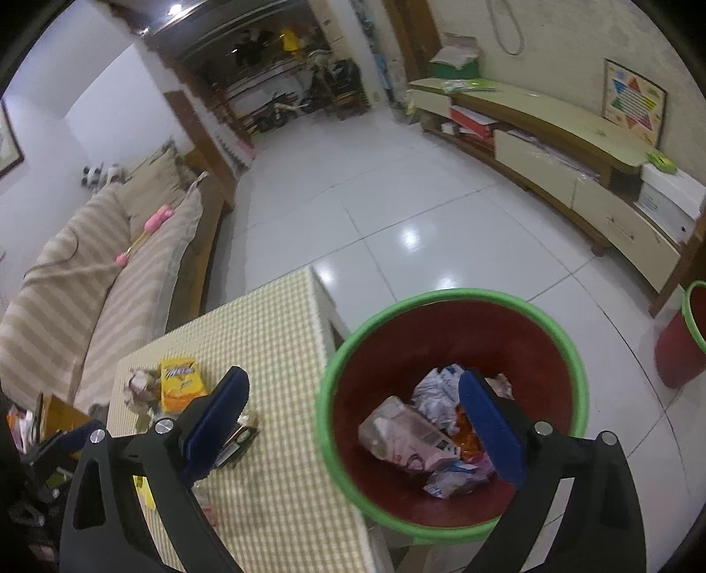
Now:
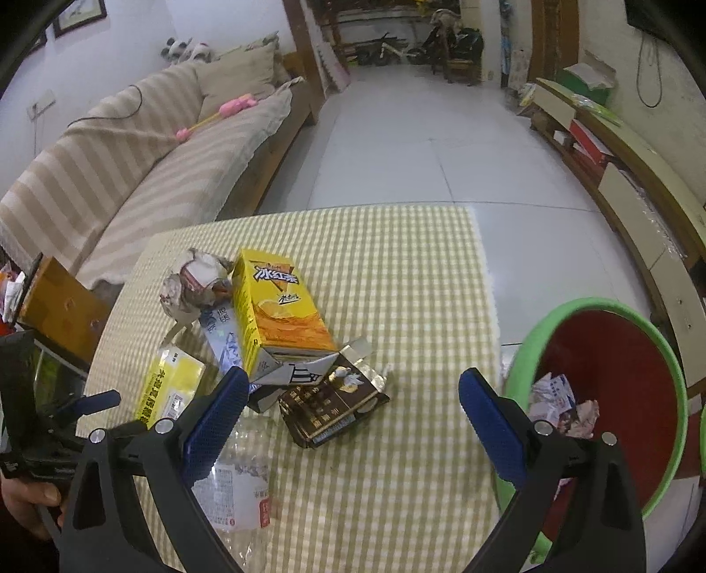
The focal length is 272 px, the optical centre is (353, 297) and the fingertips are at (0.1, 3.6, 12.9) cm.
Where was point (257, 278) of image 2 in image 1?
[168, 377]
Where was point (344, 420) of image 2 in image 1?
[231, 448]
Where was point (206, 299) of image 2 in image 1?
[149, 397]
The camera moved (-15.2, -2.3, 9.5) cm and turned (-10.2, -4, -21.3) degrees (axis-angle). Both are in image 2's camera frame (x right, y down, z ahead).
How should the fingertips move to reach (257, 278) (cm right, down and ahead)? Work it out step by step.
Same point in image 1: (168, 377)
Lens distortion: too large to triangulate
Estimated depth ≈ 19.9 cm
Right of the camera ≈ -7.3 cm
Down from the camera ≈ -1.4 cm
From the fingertips = (right, down, depth) - fingertips = (-7.3, -1.4, 19.9) - (0.1, 3.6, 12.9) = (-7.4, -5.0, 7.0) cm
Between the fingers? no
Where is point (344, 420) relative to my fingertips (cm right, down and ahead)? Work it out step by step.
Same point in image 1: (231, 448)
Lens distortion: too large to triangulate
Estimated depth ≈ 17.3 cm
Right of the camera ≈ -0.6 cm
Down from the camera ≈ 8.4 cm
From the fingertips = (right, down, depth) - fingertips = (-0.6, 8.4, 17.3) - (0.1, 3.6, 12.9) = (-0.7, 4.8, 4.4) cm
Between the fingers? no
